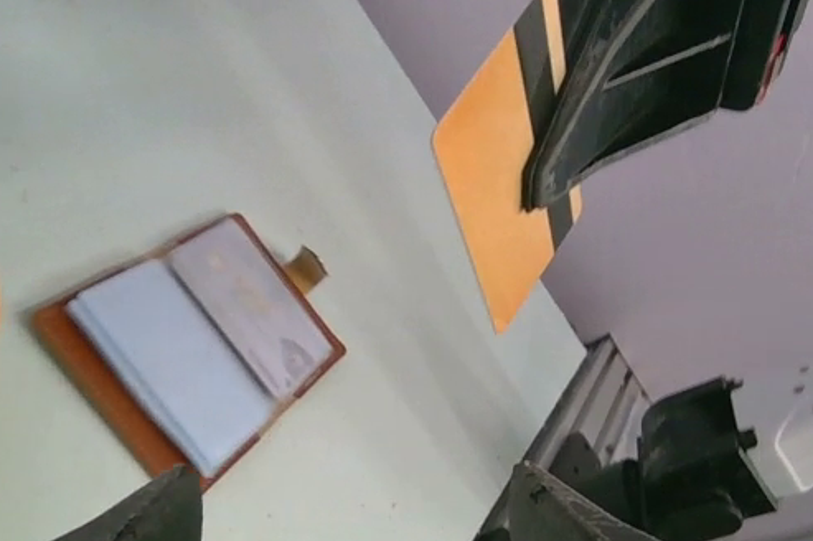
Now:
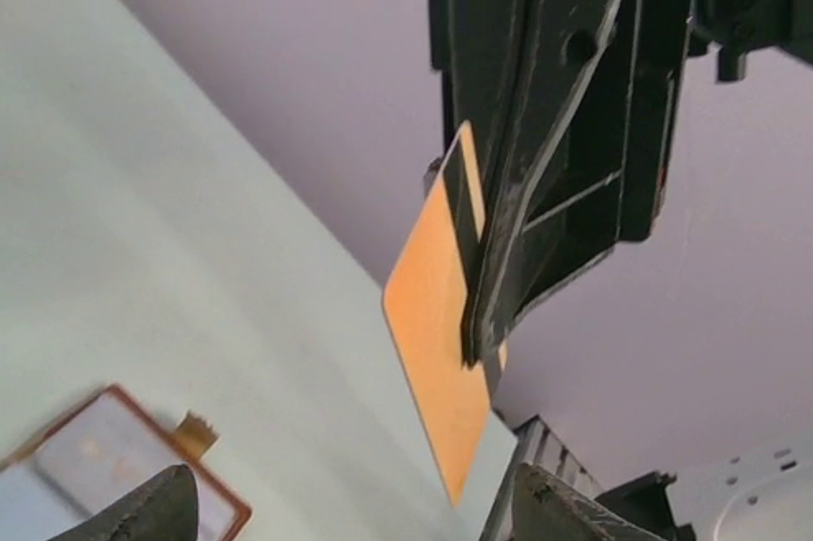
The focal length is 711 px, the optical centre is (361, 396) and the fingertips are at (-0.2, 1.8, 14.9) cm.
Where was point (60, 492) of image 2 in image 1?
[188, 292]
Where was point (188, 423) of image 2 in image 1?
[301, 259]
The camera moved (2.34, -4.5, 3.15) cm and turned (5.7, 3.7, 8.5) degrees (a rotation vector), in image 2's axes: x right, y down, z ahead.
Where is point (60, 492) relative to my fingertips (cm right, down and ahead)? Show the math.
Match in image 1: (188, 292)
Lens distortion: small
With the camera's turn undone = (188, 292) rotated by (-5.7, -3.7, -8.5) degrees = (132, 392)
Disparity in y = 392 - 492 = -100 px
Pixels from centre = 392 - 396 = -4 px
Depth = (focal length × move down - pixels from centre × move ahead) / disparity = (711 × (-4.5) - (-4) × 3.15) / (-100) = (-3199.5 - (-12.6)) / (-100) = -3186.9 / (-100) = 31.9 cm
Right of the camera = (x - centre x) × depth / focal length = (60 - 361) × 31.9 / 711 = -13.5 cm
Down from the camera = (y - centre y) × depth / focal length = (492 - 396) × 31.9 / 711 = 4.3 cm
From the fingertips = (right, down, depth) - fingertips = (-13.5, 4.3, 31.9) - (-0.2, 1.8, 14.9) = (-13.3, 2.5, 17.0) cm
Between the fingers? no
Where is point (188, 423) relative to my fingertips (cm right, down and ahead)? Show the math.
Match in image 1: (301, 259)
Lens distortion: small
With the camera's turn undone = (301, 259) rotated by (-5.7, -3.7, -8.5) degrees = (241, 344)
Disparity in y = 344 - 423 = -79 px
Pixels from centre = 344 - 396 = -52 px
Depth = (focal length × move down - pixels from centre × move ahead) / disparity = (711 × (-4.5) - (-52) × 3.15) / (-79) = (-3199.5 - (-163.8)) / (-79) = -3035.7 / (-79) = 38.4 cm
Right of the camera = (x - centre x) × depth / focal length = (188 - 361) × 38.4 / 711 = -9.3 cm
Down from the camera = (y - centre y) × depth / focal length = (423 - 396) × 38.4 / 711 = 1.5 cm
From the fingertips = (right, down, depth) - fingertips = (-9.3, 1.5, 38.4) - (-0.2, 1.8, 14.9) = (-9.1, -0.3, 23.5) cm
Between the fingers? no
